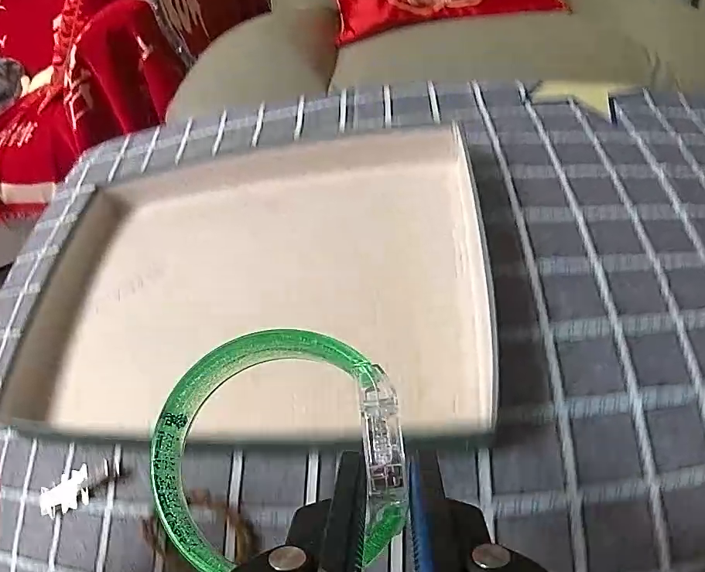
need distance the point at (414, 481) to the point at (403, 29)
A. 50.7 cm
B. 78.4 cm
B
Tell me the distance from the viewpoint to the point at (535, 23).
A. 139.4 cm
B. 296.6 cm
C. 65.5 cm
C
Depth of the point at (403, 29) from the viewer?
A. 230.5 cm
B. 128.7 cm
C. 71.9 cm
C
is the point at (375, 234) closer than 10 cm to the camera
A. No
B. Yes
A
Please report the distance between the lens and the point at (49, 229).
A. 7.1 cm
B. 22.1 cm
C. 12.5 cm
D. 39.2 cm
D
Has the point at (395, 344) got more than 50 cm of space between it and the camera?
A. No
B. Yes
A
